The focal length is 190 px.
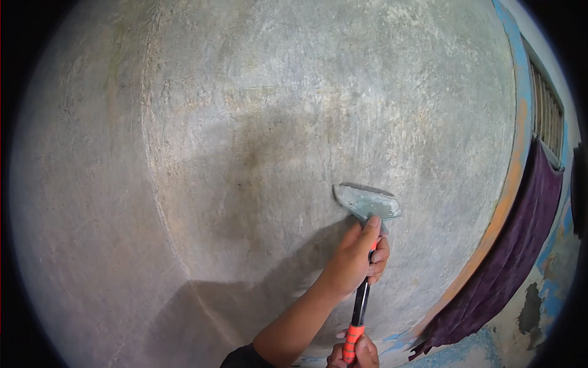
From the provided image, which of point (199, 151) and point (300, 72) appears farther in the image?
point (199, 151)

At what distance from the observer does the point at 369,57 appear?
188 mm

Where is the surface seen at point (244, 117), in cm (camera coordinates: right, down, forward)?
(-7.3, -9.9, 23.4)

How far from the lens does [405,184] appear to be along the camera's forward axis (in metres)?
0.259

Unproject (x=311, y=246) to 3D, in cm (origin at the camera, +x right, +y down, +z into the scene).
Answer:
(2.3, 9.6, 31.5)

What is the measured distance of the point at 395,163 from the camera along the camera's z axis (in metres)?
0.246

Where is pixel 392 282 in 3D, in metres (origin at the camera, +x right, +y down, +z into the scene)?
(0.212, 0.206, 0.353)

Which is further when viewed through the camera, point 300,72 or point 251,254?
point 251,254

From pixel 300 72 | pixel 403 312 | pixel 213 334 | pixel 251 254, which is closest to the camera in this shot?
pixel 300 72

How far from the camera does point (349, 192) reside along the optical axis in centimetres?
25.6

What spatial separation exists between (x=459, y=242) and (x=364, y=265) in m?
0.307

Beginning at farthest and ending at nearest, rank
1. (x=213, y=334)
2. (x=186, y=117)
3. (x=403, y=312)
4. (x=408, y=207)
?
(x=213, y=334)
(x=403, y=312)
(x=408, y=207)
(x=186, y=117)

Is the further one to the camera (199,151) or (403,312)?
(403,312)

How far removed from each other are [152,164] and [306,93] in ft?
0.948

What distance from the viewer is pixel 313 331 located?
0.246 metres

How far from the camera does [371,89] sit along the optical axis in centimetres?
20.6

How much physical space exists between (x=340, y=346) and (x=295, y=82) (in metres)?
0.395

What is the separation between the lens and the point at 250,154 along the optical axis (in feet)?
0.835

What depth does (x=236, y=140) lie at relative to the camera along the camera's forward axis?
0.247m

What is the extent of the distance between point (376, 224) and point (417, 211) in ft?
0.381

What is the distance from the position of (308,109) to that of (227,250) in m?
0.286

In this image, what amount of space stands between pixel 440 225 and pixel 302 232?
0.888 feet

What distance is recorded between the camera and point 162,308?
0.895 feet
